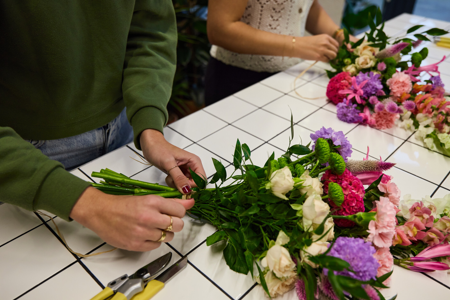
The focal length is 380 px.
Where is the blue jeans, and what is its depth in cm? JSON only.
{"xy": [87, 143], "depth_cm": 80.2}
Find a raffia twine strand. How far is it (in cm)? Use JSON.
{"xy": [66, 243], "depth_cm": 59.8}
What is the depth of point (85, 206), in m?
0.54
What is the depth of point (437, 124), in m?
0.84
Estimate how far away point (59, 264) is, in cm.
57.4
